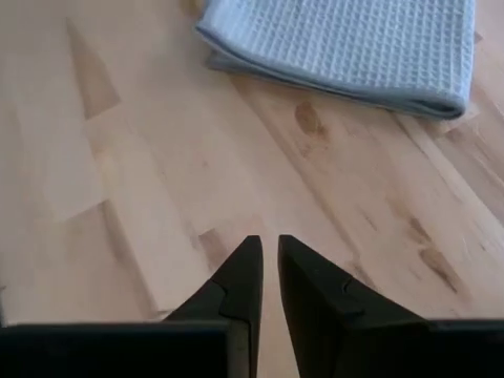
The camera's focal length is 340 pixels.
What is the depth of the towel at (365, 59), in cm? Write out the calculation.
True span: about 19.2 cm
Edge pixels: (209, 59), (471, 59)
Span in the image = 471 - 209 = 262 px
Depth = focal length * true span / span in the image = 340 * 19.2 / 262 = 24.9 cm
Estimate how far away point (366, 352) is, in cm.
4.9
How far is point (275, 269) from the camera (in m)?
0.218
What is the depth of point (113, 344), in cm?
3.5
